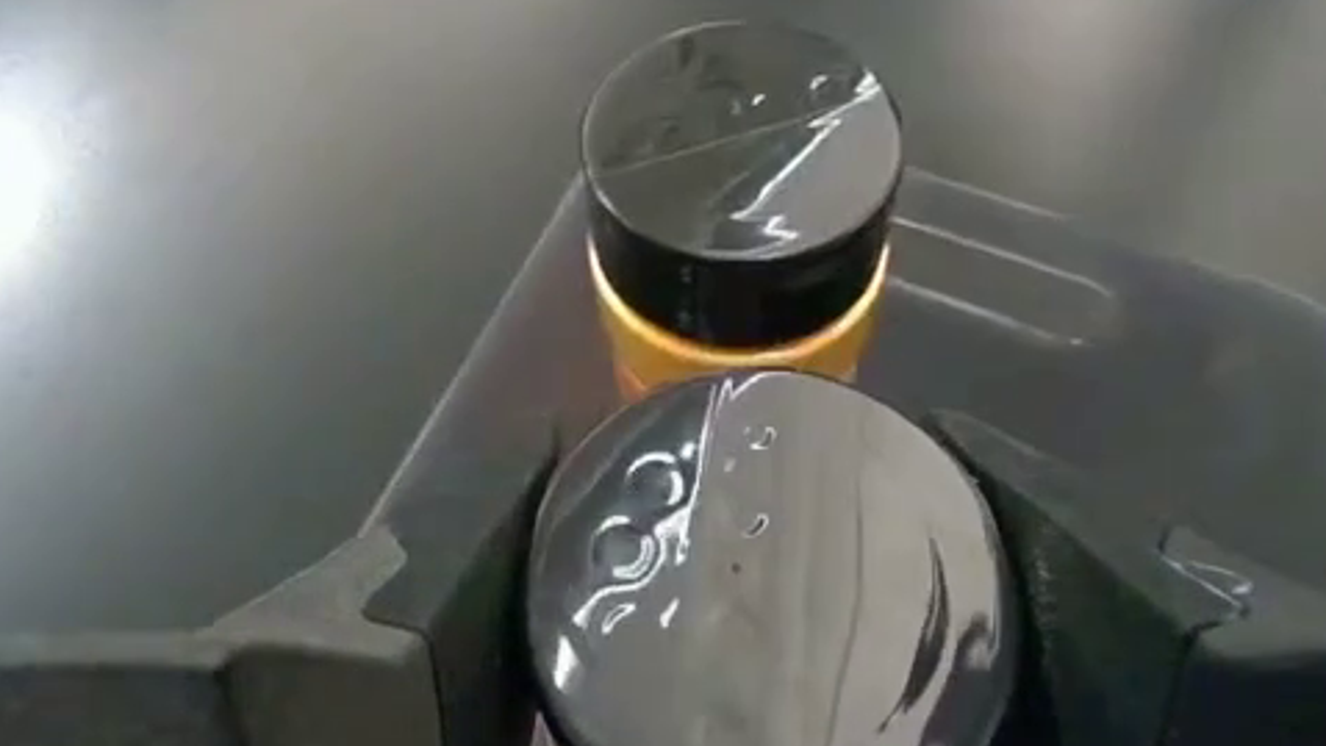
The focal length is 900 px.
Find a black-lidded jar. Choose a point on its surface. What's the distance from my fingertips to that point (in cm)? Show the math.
Where the fingertips would meet: at (749, 448), depth ≈ 11.0 cm
Black-lidded jar: at (772, 614), depth ≈ 7.1 cm
Forward = object depth - fingertip depth = 7.1 - 11.0 = -3.9 cm
Right of the fingertips ≈ -0.2 cm
Down from the fingertips ≈ 0.7 cm
Straight-line distance = √(forward² + right² + down²) = √((-3.9)² + (-0.2)² + 0.7²) = 4.0 cm
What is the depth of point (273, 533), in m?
0.204
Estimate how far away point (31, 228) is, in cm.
25.0
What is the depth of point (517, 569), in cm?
7.6
